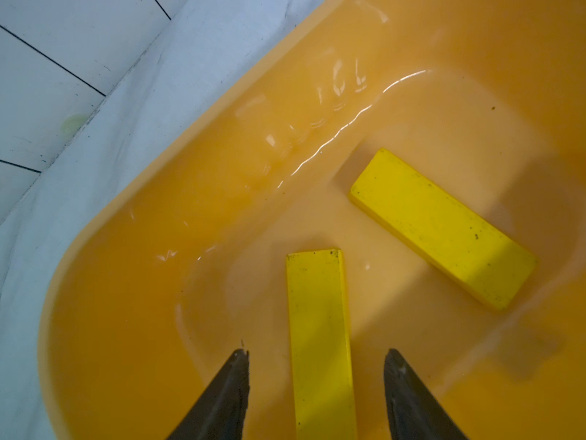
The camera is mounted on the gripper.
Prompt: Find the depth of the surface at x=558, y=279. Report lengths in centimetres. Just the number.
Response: 11.3

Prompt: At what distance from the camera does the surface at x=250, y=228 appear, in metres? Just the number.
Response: 0.150

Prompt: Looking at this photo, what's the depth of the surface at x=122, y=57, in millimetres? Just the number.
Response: 196

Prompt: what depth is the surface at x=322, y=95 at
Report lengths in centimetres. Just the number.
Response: 11.9

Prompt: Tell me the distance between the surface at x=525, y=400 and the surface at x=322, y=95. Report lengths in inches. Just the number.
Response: 5.8

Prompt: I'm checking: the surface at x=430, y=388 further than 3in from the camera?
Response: Yep

